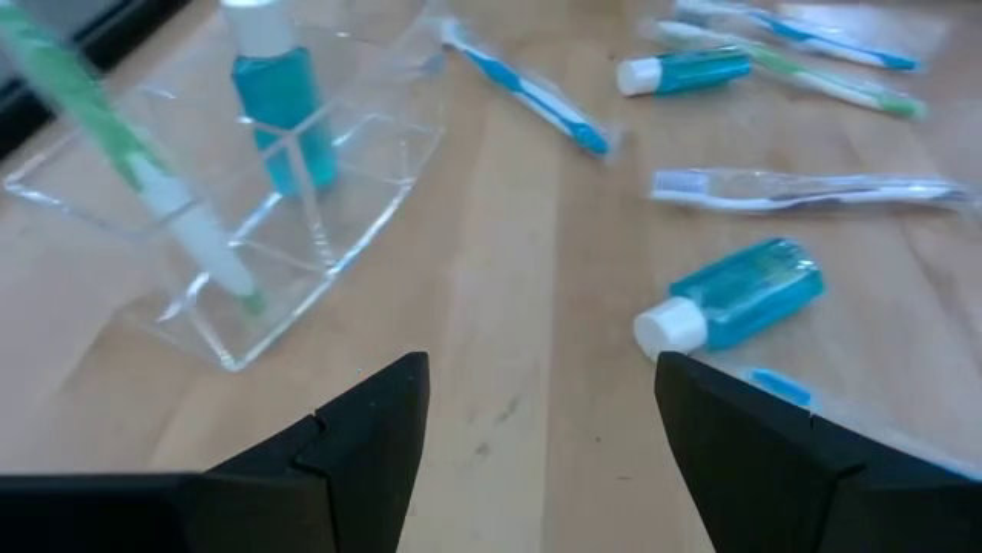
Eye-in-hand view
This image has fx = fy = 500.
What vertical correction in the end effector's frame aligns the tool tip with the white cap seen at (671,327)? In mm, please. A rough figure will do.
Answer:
The up/down move of the end effector in its own frame that lines it up with the white cap seen at (671,327) is 29 millimeters down.
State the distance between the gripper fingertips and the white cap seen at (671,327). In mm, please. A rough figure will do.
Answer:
Looks like 105 millimeters.
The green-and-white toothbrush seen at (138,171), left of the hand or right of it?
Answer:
Pretty sure it's left.
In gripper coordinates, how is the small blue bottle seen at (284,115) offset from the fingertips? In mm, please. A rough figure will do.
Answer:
104 millimeters left, 49 millimeters up and 134 millimeters forward to get there.
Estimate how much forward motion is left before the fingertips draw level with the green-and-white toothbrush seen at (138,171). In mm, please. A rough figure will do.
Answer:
Looks like 76 millimeters.
